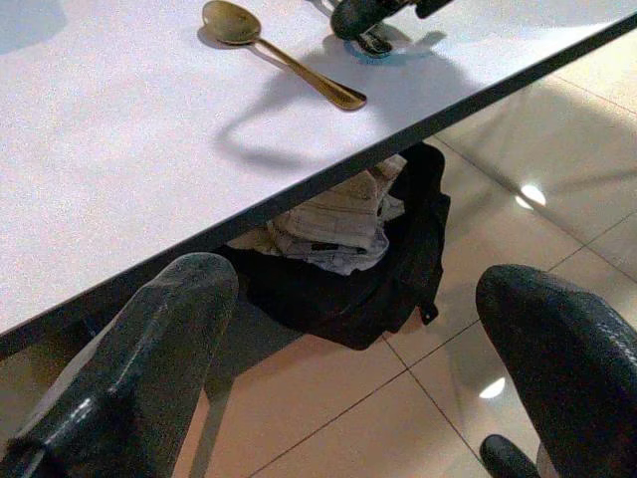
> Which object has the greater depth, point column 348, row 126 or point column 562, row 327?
point column 348, row 126
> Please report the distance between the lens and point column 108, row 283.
18.7 cm
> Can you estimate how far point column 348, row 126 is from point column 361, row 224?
57.7 cm
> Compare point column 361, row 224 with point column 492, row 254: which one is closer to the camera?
point column 361, row 224
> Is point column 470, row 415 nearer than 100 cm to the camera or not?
yes
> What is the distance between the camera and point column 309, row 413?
81.2 cm
